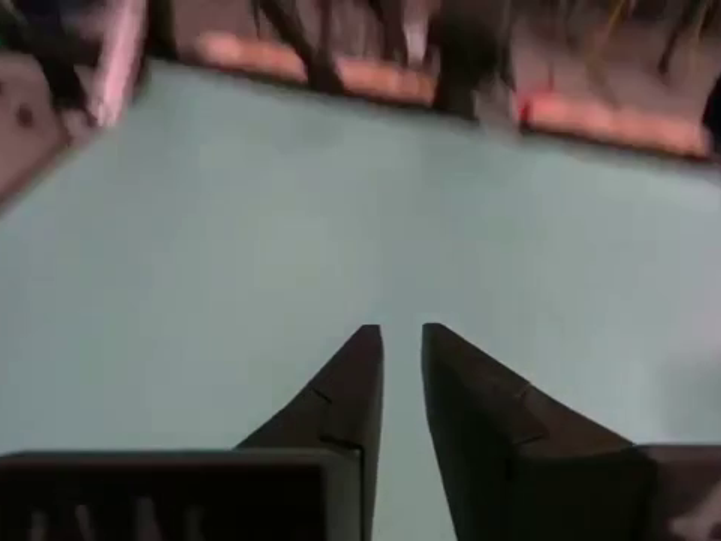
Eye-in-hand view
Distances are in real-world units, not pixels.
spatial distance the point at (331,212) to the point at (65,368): 222 mm.
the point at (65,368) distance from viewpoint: 276 mm.
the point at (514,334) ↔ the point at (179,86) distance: 441 mm.
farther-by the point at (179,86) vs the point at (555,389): 230 mm.
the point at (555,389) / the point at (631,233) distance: 220 mm.
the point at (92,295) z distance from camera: 317 mm.
